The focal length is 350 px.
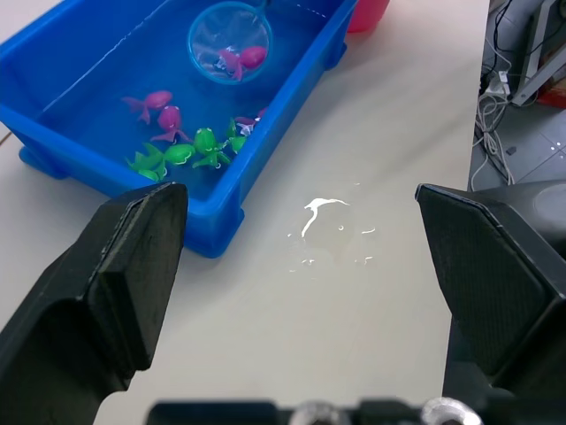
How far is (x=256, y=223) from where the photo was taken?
10.84 inches

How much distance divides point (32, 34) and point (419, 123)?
333 mm

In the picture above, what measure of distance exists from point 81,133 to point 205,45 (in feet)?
0.411

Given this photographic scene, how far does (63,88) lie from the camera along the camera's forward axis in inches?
10.41

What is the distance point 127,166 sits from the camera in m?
0.268

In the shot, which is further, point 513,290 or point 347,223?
point 347,223

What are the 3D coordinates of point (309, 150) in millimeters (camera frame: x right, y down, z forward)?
(23, -55, 317)

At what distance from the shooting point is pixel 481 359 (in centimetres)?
7.2

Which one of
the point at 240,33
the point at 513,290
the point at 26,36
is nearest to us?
the point at 513,290

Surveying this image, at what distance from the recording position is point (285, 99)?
0.235 m

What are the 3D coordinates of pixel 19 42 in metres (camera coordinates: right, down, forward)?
(-0.174, -0.112, 0.225)

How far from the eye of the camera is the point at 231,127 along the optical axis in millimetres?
284

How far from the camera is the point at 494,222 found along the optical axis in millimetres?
69

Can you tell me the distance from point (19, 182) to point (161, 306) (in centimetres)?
26.1

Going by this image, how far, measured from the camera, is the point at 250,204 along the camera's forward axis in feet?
0.913

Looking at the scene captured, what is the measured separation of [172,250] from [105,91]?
26.6 centimetres

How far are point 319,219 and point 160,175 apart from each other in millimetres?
131

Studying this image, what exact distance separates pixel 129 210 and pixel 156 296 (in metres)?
0.019

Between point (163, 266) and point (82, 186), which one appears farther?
point (82, 186)

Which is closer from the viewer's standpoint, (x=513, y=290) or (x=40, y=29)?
(x=513, y=290)

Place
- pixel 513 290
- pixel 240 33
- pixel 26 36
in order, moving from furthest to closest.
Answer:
pixel 240 33 → pixel 26 36 → pixel 513 290

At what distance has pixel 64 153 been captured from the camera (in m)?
0.200

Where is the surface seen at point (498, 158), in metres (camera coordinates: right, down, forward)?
(0.758, -0.186, 1.214)
